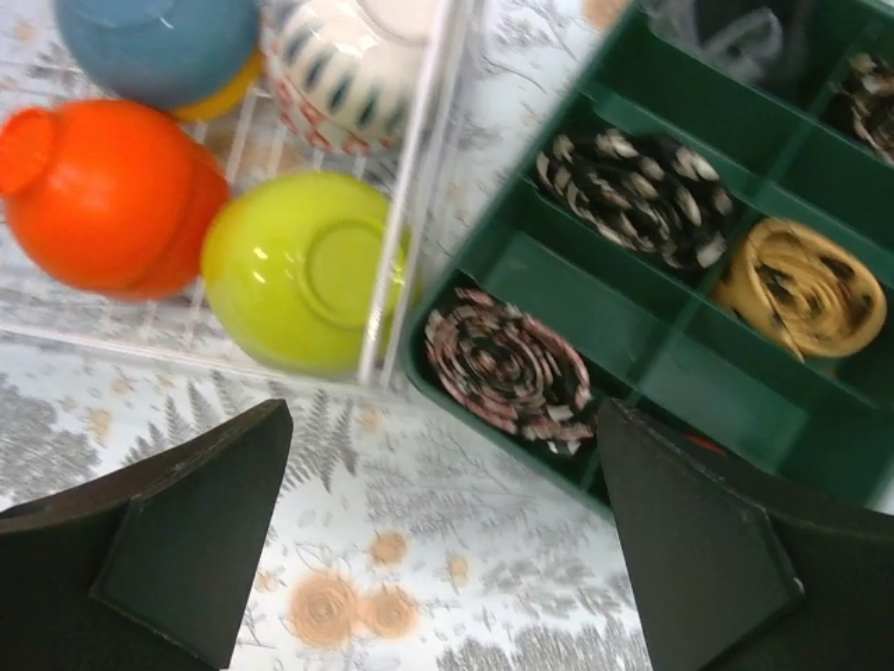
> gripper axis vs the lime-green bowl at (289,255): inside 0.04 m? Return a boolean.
false
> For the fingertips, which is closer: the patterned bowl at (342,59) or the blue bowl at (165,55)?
the patterned bowl
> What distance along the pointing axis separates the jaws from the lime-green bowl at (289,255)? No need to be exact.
0.11 m
